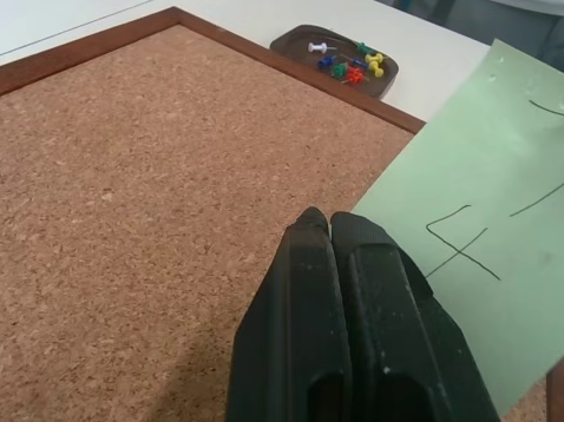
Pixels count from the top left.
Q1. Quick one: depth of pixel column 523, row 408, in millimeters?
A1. 162 millimeters

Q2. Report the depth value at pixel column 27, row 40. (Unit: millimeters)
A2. 276 millimeters

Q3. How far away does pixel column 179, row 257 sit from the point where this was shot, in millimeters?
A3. 171 millimeters

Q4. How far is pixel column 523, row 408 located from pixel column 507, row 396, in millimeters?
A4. 98 millimeters

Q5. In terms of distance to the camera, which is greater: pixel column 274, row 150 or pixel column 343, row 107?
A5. Pixel column 343, row 107

